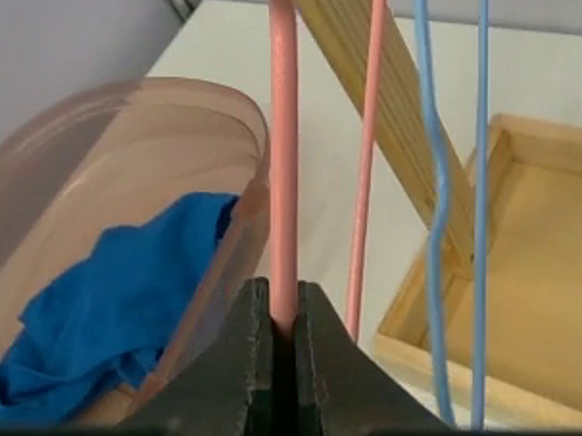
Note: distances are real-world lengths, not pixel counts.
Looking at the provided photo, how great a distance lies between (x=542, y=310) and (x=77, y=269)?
1.440 feet

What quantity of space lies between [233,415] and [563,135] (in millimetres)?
581

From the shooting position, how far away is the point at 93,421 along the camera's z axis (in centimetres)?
69.0

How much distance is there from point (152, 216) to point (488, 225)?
1.184 feet

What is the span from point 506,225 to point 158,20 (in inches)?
23.54

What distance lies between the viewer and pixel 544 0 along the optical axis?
0.712 meters

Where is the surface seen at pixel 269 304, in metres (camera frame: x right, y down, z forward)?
(-0.004, 0.014, 0.127)

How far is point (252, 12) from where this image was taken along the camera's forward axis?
958mm

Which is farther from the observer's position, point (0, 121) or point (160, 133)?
point (0, 121)

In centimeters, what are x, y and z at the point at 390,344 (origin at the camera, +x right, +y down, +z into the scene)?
(7.4, 9.4, 56.3)

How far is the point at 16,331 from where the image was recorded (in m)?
0.802

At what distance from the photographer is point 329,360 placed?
0.330 ft

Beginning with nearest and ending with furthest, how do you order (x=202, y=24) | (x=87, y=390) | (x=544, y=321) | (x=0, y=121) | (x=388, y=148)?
(x=388, y=148) < (x=544, y=321) < (x=87, y=390) < (x=0, y=121) < (x=202, y=24)

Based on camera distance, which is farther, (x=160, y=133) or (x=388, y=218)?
(x=160, y=133)

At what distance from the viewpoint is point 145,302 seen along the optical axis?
67.5 centimetres

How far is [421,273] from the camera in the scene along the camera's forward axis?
1.930ft

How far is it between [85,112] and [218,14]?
10.67 inches

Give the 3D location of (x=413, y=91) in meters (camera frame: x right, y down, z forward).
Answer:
(0.076, -0.079, 0.464)

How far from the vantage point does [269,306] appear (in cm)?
12.6

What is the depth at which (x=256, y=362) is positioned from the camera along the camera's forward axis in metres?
0.101

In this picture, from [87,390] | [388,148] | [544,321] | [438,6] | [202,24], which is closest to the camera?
[388,148]

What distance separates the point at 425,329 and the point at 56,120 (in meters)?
0.454

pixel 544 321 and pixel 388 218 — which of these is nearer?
pixel 544 321
